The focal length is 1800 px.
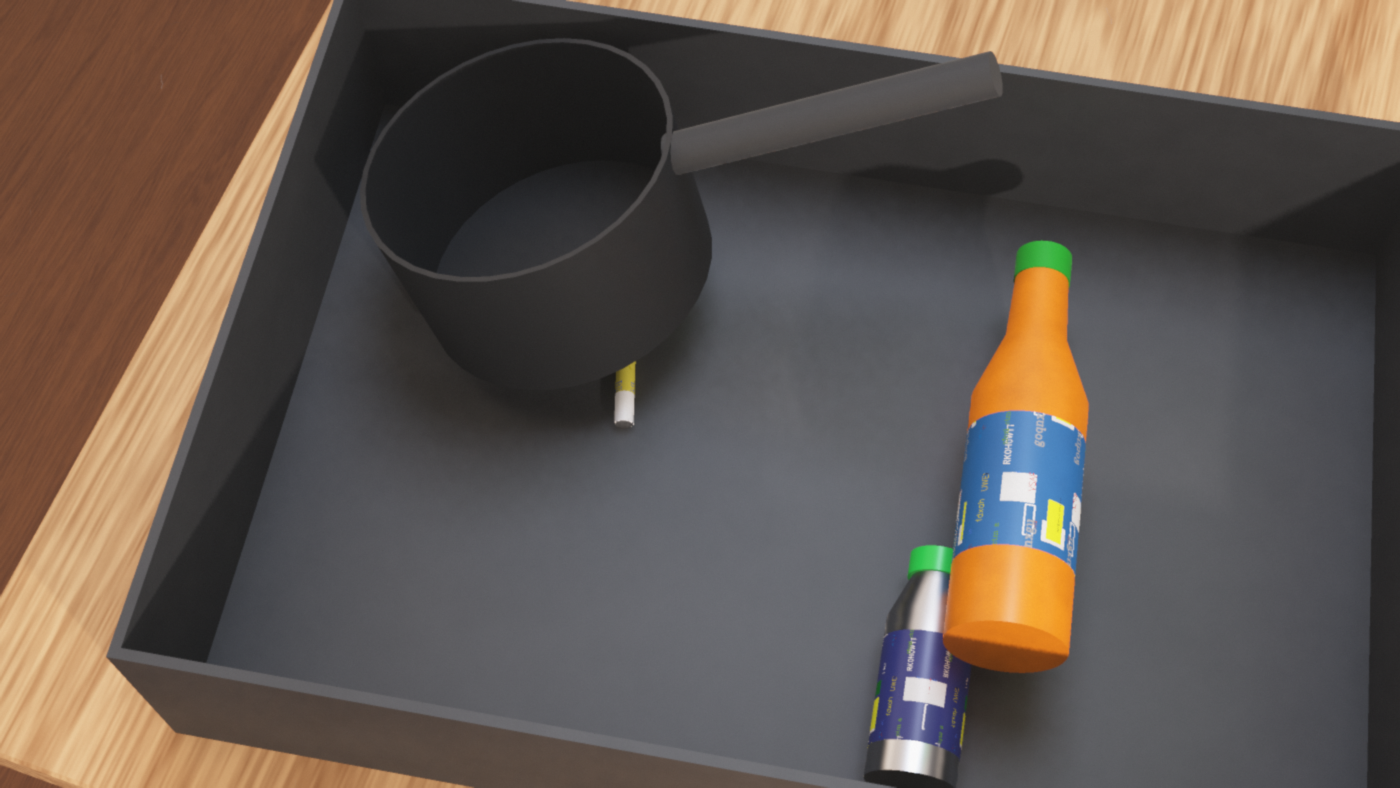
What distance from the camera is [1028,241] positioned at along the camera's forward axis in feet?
3.427

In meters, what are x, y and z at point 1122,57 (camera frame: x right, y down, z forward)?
(0.259, -0.207, 1.108)

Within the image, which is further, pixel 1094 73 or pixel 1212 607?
pixel 1094 73

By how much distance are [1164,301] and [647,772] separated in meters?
0.421

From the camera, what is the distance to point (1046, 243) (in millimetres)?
968

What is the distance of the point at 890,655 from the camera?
35.22 inches

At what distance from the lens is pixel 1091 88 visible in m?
0.954

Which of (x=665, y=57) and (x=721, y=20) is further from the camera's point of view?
(x=721, y=20)

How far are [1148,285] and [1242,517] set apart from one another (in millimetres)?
148

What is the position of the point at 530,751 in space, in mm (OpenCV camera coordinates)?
(-77, 163, 821)

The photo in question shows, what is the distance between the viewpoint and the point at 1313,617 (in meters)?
0.941

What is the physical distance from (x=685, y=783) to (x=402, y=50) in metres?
0.462

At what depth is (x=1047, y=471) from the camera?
88.3cm

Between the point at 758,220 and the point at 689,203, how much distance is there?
114mm

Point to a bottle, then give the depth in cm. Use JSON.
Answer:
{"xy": [1021, 484], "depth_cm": 87.8}

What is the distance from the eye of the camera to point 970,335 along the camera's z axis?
1.017m

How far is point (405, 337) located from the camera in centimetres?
101.6

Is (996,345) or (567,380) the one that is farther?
(996,345)

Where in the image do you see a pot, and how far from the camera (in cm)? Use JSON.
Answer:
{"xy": [563, 176], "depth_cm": 104.8}
